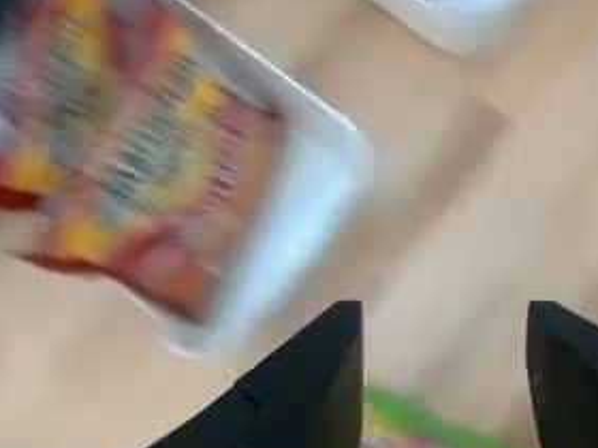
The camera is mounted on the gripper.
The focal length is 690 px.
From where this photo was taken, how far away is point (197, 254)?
About 37.5 cm
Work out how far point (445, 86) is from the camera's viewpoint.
About 42.5 cm
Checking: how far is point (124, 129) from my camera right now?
About 33.2 cm
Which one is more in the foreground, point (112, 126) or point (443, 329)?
Point (112, 126)
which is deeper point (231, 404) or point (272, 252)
Point (272, 252)
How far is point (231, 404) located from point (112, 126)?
About 28.2 cm
